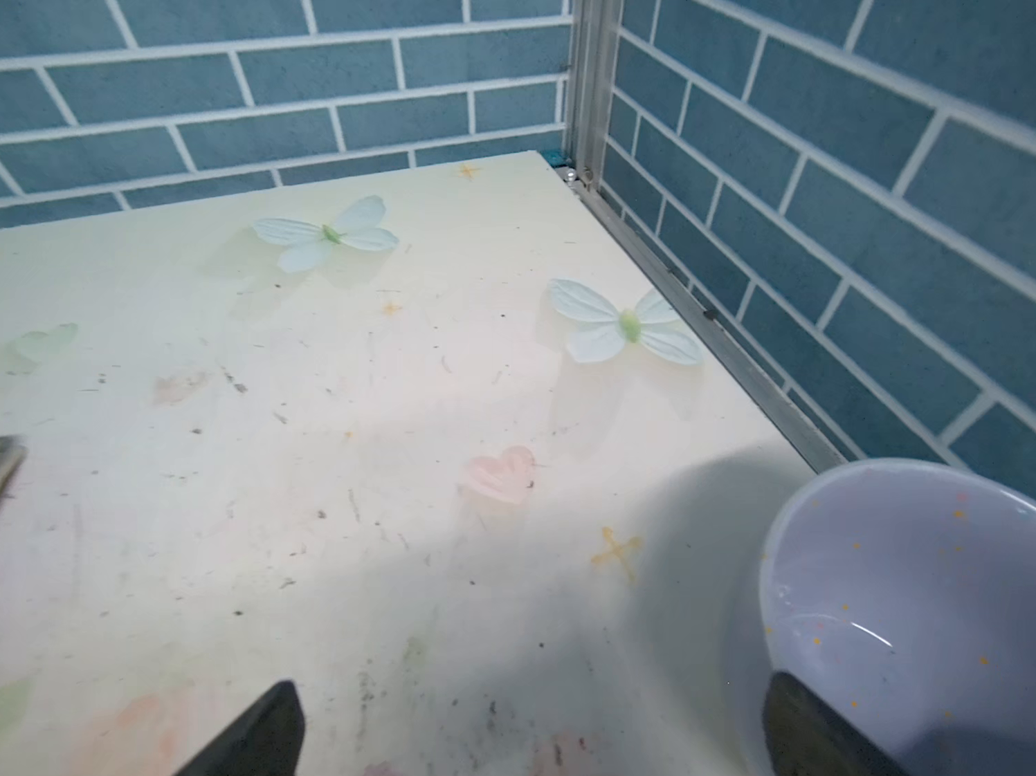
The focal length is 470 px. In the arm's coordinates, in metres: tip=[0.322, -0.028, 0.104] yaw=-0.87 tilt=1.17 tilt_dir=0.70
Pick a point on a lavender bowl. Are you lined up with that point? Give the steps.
Lavender bowl: pixel (971, 631)
Going straight down, the gripper lands at: (517, 764)
Gap right in the image ≈ 0.163 m
Gap up in the image ≈ 0.032 m
Image right, in the arm's axes = (cos(yaw), sin(yaw)) = (cos(-0.87), sin(-0.87)) = (0.645, -0.764)
Image up, in the arm's axes = (-sin(yaw), cos(yaw)) = (0.764, 0.645)
Move = gap right * image right + gap up * image up = 0.163 * (0.645, -0.764) + 0.032 * (0.764, 0.645) = (0.130, -0.104) m
Goal = tip + move = (0.322, -0.028) + (0.130, -0.104) = (0.452, -0.132) m
Length of the move = sqrt(0.130^2 + (-0.104)^2) = 0.166 m
Lined up (within 0.02 m)? 0.166 >= 0.02, so no
